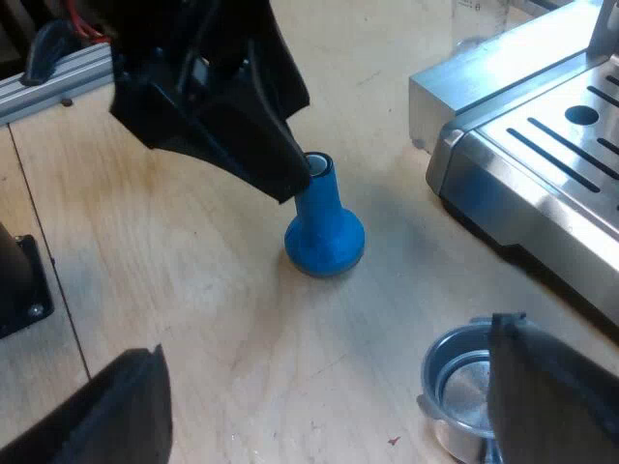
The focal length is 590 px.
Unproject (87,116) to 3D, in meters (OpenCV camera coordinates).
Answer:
(-0.200, -0.109, 0.515)

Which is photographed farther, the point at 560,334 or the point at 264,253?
the point at 264,253

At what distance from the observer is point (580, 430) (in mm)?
79

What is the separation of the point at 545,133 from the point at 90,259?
11.71 inches

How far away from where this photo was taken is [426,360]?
0.897ft

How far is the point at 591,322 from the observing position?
0.32 m

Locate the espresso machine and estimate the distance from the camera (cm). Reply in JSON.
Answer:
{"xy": [542, 155], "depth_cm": 32.5}

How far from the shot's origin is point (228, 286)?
36.7 cm

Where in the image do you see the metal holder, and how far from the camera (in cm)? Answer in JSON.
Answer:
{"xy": [461, 391], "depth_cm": 28.1}

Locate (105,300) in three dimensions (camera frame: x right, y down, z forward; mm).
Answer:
(-133, 36, 373)

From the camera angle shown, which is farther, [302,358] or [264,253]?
[264,253]

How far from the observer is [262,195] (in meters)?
0.42

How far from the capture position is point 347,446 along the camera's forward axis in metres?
0.29

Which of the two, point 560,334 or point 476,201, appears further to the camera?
point 476,201

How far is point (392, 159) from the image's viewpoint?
426 mm

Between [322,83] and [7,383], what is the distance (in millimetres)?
326

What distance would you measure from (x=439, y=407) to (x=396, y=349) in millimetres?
70

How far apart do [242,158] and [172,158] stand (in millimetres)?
225

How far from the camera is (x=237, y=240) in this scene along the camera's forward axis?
393mm
